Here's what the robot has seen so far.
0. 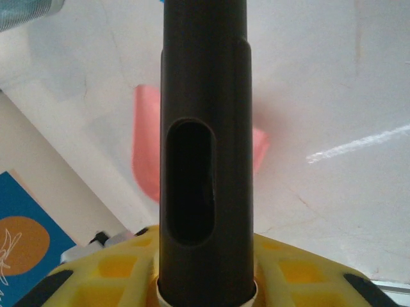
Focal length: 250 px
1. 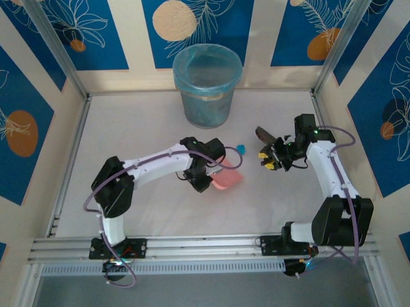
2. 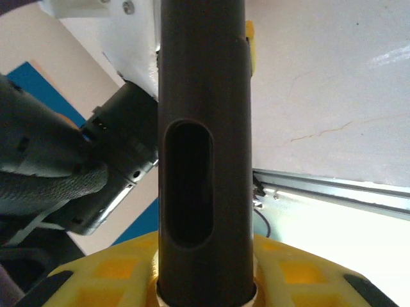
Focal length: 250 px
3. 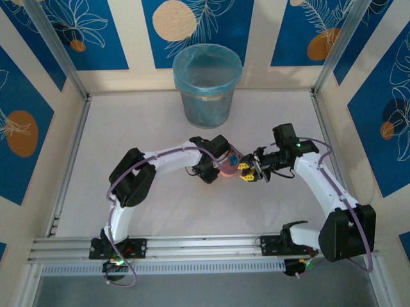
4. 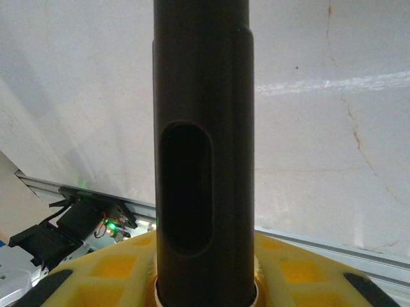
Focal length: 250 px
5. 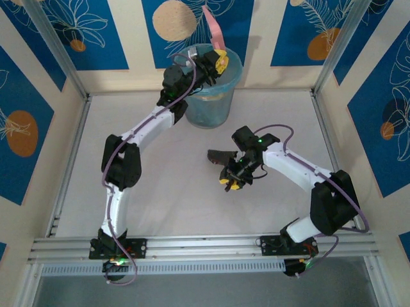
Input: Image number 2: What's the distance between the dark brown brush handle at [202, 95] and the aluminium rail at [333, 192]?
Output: 34.5 cm.
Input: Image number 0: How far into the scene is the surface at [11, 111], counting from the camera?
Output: 78.2 cm.
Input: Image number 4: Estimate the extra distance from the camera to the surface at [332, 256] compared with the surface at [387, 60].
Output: 12.4 cm.
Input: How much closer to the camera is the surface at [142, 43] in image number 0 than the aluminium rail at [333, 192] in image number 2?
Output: 6.5 cm.
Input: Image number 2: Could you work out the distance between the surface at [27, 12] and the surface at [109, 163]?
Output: 75.4 cm.
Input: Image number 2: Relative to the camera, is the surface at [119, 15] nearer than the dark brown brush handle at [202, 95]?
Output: No.
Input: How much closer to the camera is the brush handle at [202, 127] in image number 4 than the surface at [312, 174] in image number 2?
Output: 29.1 cm.
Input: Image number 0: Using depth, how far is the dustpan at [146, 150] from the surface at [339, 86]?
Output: 20.5 cm.
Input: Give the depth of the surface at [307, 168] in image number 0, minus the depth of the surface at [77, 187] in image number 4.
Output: -22.7 cm.
